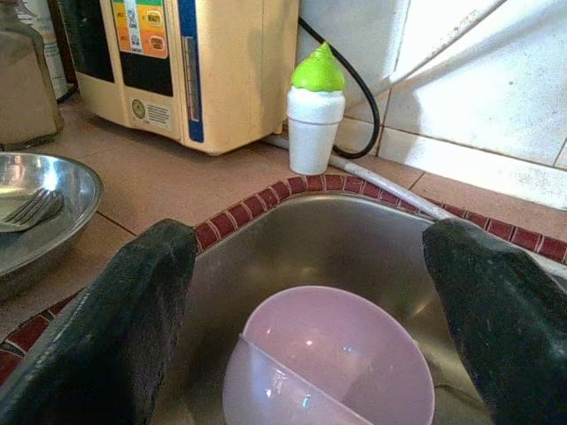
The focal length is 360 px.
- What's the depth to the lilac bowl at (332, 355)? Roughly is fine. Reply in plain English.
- It's roughly 28cm from the lens.
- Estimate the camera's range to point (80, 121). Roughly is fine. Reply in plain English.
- The depth is 42cm.
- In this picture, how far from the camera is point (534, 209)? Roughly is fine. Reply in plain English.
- Maybe 32cm.
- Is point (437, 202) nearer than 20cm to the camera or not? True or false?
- false
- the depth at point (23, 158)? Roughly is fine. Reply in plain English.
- It's 27cm away.
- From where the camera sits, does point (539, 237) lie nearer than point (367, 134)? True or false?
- true
